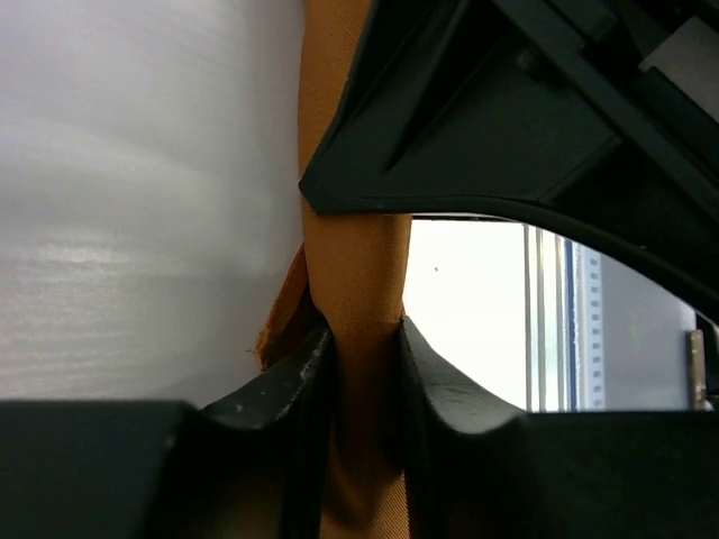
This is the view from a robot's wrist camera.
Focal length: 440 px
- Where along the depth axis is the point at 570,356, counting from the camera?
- 12.1 in
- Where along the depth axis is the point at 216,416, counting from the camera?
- 2.9 in
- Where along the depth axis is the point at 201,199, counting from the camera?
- 4.8 in
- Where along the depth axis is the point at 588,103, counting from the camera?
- 2.9 in
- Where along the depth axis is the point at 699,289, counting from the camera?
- 2.6 in
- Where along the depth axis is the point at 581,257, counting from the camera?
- 13.0 in
